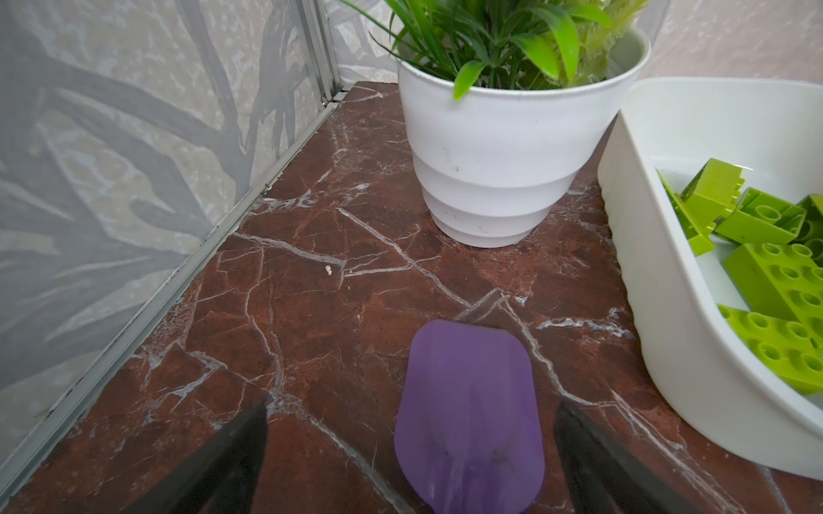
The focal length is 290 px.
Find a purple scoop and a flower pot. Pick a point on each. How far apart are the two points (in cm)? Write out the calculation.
Purple scoop: pixel (467, 431), depth ≈ 12.8 cm
Flower pot: pixel (501, 147), depth ≈ 13.7 cm
Gap in the image plane ≈ 12.2 cm
Depth gap = 13.7 - 12.8 = 0.9 cm
Distance = √(gap in the image plane² + depth gap²) = √(12.2² + 0.9²) = 12.2 cm
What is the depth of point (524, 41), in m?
0.111
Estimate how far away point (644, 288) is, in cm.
16.0
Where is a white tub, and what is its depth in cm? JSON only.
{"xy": [752, 124], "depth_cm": 22.6}
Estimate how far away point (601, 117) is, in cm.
13.3
